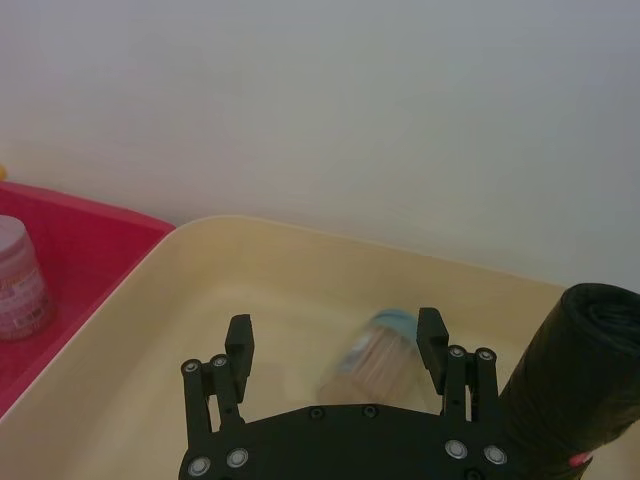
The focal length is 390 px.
Need depth of the point at x=243, y=177 from the camera.
(A) 15.1 inches (B) 63.6 inches (C) 31.0 inches (D) 7.4 inches
Answer: A
Can you tell how far the beige tub near x=250, y=260 is from the camera?
(A) 13.2 inches (B) 6.0 inches
Answer: A
distance from camera to the jar near x=375, y=365?
(A) 24.4 inches (B) 16.2 inches (C) 10.8 inches (D) 7.2 inches
Answer: C
Depth to the point at x=241, y=221, please.
(A) 6.0 inches (B) 25.6 inches (C) 12.4 inches
Answer: C
Of the point at x=367, y=121 and the point at x=130, y=147, which lies nearer to the camera?
(A) the point at x=130, y=147 (B) the point at x=367, y=121
Answer: B
